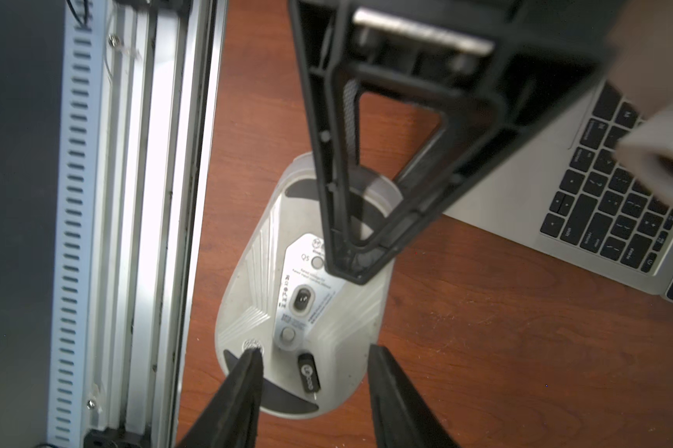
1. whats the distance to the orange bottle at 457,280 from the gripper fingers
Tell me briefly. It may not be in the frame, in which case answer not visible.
not visible
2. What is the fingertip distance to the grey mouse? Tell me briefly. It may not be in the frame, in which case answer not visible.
Distance is 3.5 cm.
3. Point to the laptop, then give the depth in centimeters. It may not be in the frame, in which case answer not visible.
522,211, 23.6 cm
